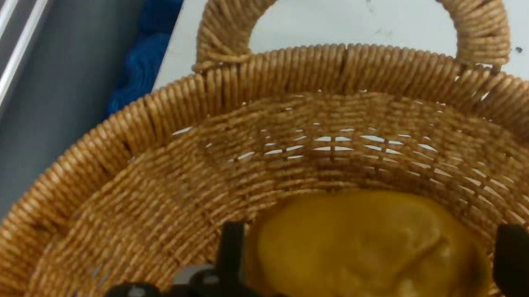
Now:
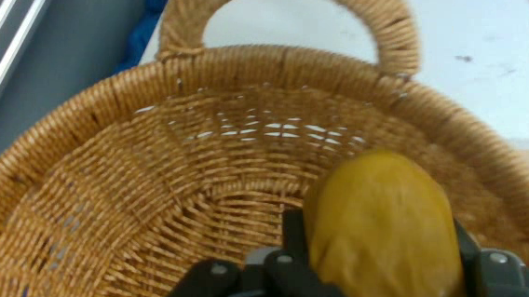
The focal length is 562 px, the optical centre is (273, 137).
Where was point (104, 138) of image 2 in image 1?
[137, 169]
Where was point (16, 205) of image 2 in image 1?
[39, 258]
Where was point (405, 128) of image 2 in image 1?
[489, 130]
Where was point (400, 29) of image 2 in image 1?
[490, 11]
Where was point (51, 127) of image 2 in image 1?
[78, 160]
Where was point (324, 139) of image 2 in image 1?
[384, 149]
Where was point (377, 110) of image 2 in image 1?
[455, 111]
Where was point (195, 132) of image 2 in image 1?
[235, 154]
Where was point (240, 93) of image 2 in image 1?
[289, 104]
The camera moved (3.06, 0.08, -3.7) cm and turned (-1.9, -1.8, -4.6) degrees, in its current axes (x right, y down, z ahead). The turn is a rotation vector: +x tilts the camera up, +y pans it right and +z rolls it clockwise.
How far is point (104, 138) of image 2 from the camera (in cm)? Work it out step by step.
In image 1: (137, 169)
Lens distortion: small
Without the rotation = (137, 169) rotated by (1.9, 1.8, 4.6) degrees = (154, 140)
Disparity in x = 154 - 104 = 50 px
Pixels from centre = 154 - 273 = -119 px
Depth = (focal length · move right - pixels from centre · move ahead) / disparity = (562 · 3.06 - (-119) · (-3.7)) / 50 = (1719.72 - 440.3) / 50 = 1279.42 / 50 = 25.6 cm
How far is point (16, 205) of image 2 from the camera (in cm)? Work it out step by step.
In image 1: (39, 258)
Lens distortion: small
Without the rotation = (39, 258) rotated by (1.9, 1.8, 4.6) degrees = (53, 219)
Disparity in x = 53 - 16 = 37 px
Pixels from centre = 53 - 273 = -220 px
Depth = (focal length · move right - pixels from centre · move ahead) / disparity = (562 · 3.06 - (-220) · (-3.7)) / 37 = (1719.72 - 814) / 37 = 905.72 / 37 = 24.5 cm
